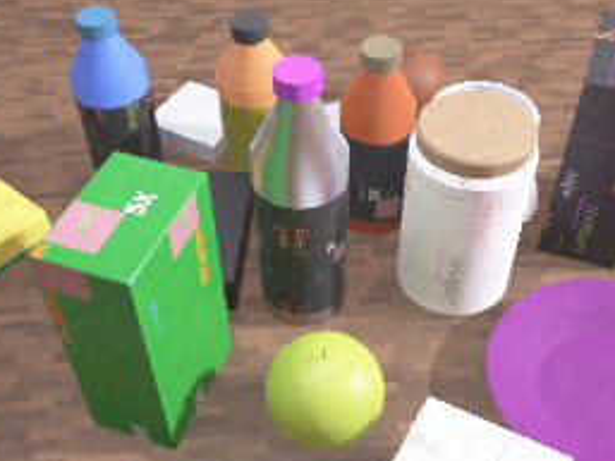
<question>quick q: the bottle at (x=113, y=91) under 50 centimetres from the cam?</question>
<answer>No.</answer>
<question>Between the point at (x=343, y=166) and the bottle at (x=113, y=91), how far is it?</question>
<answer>Around 22.7 centimetres.</answer>
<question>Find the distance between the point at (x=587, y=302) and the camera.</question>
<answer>Depth: 61.1 centimetres.</answer>
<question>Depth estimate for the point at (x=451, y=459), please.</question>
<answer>Roughly 46.9 centimetres from the viewpoint.</answer>
